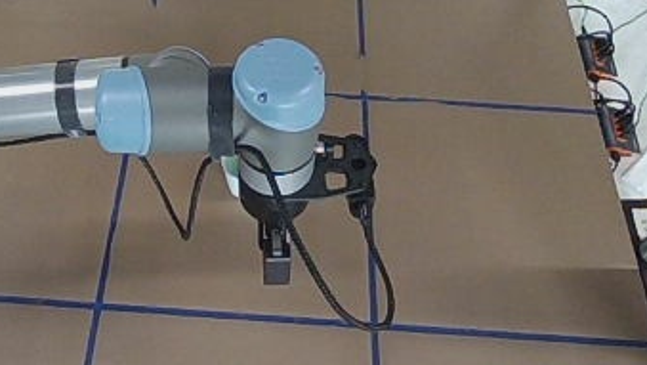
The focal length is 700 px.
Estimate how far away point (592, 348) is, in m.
0.99
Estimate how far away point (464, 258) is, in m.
1.06
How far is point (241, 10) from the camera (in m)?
1.35
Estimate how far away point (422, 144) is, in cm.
118.6
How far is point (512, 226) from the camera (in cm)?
109.6
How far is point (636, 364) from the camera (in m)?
0.97
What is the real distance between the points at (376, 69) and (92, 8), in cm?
55.0
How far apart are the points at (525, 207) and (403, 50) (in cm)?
35.3
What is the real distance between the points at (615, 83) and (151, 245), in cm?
95.3
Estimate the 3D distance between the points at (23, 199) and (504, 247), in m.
0.75
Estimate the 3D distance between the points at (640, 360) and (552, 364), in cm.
12.2
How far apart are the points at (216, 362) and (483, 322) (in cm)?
38.6
